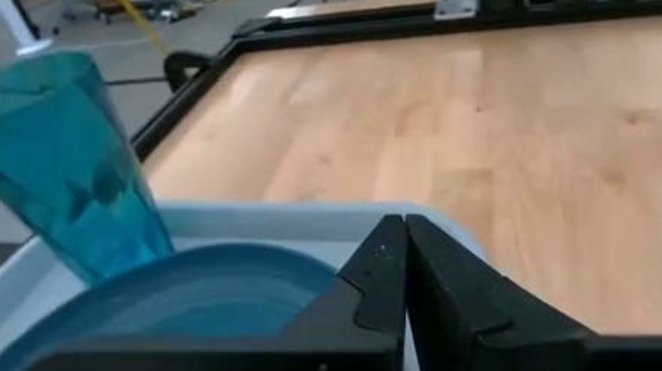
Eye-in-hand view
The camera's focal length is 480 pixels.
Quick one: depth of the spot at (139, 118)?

2.656 metres

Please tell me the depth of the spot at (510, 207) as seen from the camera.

0.342 metres

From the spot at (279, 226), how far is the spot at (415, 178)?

0.118 metres

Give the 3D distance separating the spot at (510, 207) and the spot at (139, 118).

2.619 metres

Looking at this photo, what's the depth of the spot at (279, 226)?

0.367 metres

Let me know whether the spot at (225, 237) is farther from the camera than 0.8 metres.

No

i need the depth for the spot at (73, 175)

0.288 metres

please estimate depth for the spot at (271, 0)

3.826 metres

